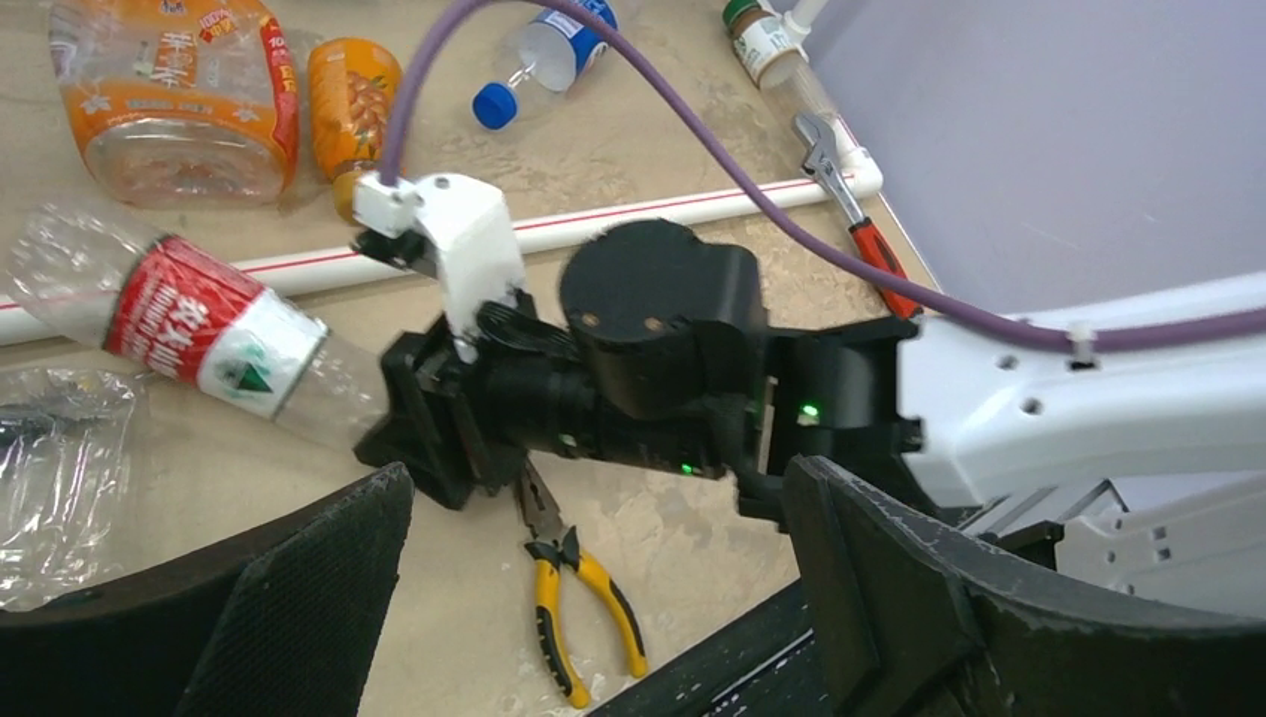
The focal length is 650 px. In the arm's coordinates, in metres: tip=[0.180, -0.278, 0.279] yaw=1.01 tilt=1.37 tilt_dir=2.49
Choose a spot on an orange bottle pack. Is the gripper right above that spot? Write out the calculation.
Orange bottle pack: pixel (173, 67)
Where the gripper would land: (441, 618)
Gap right in the picture ≈ -0.206 m
Gap up in the picture ≈ 0.284 m
Picture right, in the arm's axes = (cos(yaw), sin(yaw)) = (cos(1.01), sin(1.01)) = (0.532, 0.847)
Picture up, in the arm's axes = (-sin(yaw), cos(yaw)) = (-0.847, 0.532)
Move = gap right × picture right + gap up × picture up = -0.206 × (0.532, 0.847) + 0.284 × (-0.847, 0.532) = (-0.350, -0.023) m
Goal = tip + move = (0.180, -0.278) + (-0.350, -0.023) = (-0.170, -0.301) m
Distance to move = √((-0.350)² + (-0.023)²) = 0.351 m
Lined up (within 0.02 m)? 0.351 ≥ 0.02, so no
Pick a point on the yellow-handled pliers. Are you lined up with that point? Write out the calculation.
Yellow-handled pliers: pixel (556, 551)
Where the gripper would land: (441, 618)
Gap right in the picture ≈ 0.061 m
Gap up in the picture ≈ 0.041 m
Picture right, in the arm's axes = (cos(yaw), sin(yaw)) = (cos(1.01), sin(1.01)) = (0.532, 0.847)
Picture up, in the arm's axes = (-sin(yaw), cos(yaw)) = (-0.847, 0.532)
Move = gap right × picture right + gap up × picture up = 0.061 × (0.532, 0.847) + 0.041 × (-0.847, 0.532) = (-0.002, 0.073) m
Goal = tip + move = (0.180, -0.278) + (-0.002, 0.073) = (0.178, -0.205) m
Distance to move = √((-0.002)² + 0.073²) = 0.073 m
Lined up (within 0.02 m)? 0.073 ≥ 0.02, so no
